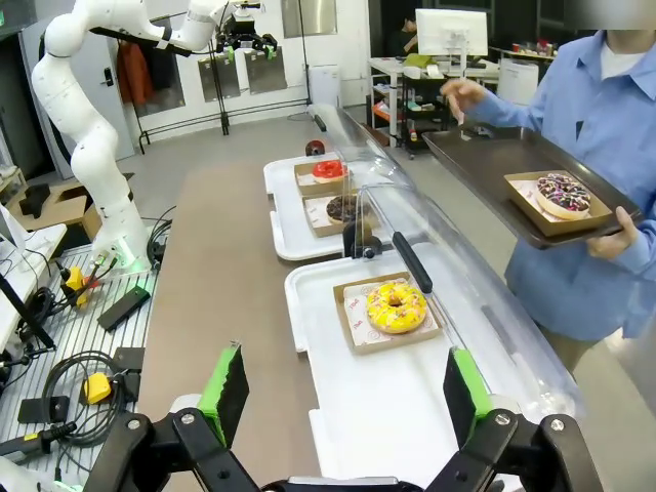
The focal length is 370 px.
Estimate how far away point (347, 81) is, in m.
3.924
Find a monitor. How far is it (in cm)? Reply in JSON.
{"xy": [443, 28], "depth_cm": 216.5}
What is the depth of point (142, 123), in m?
3.753
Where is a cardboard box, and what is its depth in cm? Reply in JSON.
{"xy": [428, 330], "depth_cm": 52.7}
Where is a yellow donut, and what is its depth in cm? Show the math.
Pixel: (397, 304)
Opposite edges: (367, 308), (426, 308)
Size in pixels = 426 - 367 = 59 px
True size ≈ 9.1 cm
Distance = focal length × true size / size in pixels = 370 × 9.1 / 59 = 57.1 cm
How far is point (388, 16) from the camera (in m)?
3.337
